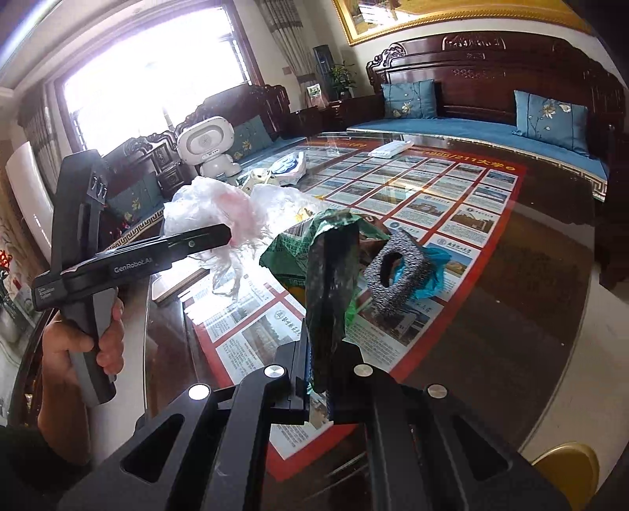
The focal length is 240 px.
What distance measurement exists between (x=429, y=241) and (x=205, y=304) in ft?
1.066

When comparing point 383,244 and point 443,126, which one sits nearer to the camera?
point 383,244

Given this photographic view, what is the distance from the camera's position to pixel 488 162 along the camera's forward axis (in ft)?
1.448

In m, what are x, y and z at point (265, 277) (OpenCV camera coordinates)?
(-0.066, 0.019, 0.335)

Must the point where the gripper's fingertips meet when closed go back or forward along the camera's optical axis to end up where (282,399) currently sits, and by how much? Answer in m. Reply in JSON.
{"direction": "back", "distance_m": 0.059}

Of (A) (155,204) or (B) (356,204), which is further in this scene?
(A) (155,204)

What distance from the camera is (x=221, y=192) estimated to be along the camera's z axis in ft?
0.596

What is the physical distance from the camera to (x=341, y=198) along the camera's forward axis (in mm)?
466

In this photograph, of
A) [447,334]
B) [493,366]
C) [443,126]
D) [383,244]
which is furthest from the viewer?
[443,126]

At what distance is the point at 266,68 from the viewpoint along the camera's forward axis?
1.821 meters

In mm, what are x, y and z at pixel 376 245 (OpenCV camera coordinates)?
(72, -21, 270)

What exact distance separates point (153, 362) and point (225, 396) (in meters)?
0.283

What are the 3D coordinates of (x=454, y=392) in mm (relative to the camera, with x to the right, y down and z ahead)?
(112, 102, 147)

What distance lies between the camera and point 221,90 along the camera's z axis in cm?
166.5

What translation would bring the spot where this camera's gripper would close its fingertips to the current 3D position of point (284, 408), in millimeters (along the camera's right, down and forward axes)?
(-10, 10, -62)

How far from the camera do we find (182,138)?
0.834 m

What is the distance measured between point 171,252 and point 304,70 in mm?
2687

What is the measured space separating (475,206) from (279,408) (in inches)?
15.71

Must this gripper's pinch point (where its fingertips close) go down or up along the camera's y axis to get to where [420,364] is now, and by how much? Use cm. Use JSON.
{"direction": "down", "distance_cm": 4.9}

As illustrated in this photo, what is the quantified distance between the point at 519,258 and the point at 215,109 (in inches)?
91.77

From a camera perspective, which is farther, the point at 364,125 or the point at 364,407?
the point at 364,125

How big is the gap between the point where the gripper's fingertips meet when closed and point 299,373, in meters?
0.048

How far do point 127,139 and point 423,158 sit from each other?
7.463 feet

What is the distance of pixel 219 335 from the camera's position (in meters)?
0.271

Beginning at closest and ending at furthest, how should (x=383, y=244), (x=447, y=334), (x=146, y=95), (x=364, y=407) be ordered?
(x=364, y=407), (x=447, y=334), (x=383, y=244), (x=146, y=95)

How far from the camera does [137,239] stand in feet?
4.517

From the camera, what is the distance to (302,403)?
0.069 meters
